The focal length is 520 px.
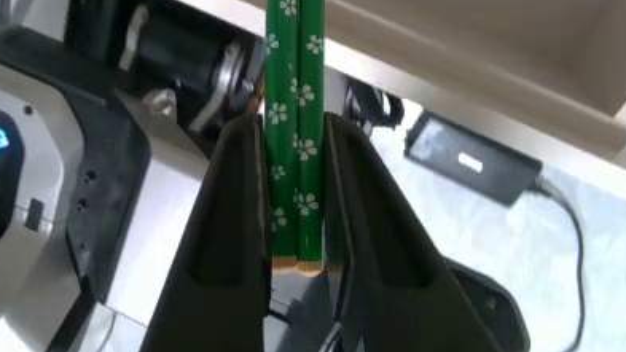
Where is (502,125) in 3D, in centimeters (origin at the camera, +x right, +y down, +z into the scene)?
(11.5, -3.2, 33.2)

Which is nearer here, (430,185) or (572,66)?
(572,66)

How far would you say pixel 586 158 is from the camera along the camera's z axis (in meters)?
0.329

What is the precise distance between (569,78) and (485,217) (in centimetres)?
54.0

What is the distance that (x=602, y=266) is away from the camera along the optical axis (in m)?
0.935

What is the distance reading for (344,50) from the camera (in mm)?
335

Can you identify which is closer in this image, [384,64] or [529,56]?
[384,64]

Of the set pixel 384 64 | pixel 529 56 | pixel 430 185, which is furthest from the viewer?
pixel 430 185

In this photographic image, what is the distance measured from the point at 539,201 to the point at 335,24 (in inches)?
26.61

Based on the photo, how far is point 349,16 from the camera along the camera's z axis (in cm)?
36.4

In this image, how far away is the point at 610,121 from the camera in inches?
13.93

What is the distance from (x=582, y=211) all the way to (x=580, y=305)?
0.634 ft

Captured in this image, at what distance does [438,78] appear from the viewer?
0.343m

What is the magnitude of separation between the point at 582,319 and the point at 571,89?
74.8 centimetres

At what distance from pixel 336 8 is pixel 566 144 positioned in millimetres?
172

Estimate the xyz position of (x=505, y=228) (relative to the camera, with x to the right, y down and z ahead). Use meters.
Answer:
(0.325, 0.087, 0.939)

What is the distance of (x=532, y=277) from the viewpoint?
38.53 inches

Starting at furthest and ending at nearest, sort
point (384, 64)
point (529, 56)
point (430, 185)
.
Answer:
point (430, 185)
point (529, 56)
point (384, 64)

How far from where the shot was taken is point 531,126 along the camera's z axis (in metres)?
0.329

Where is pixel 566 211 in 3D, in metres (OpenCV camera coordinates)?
(0.410, 0.055, 0.908)

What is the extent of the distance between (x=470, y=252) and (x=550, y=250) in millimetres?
127

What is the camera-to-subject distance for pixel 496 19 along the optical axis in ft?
1.570
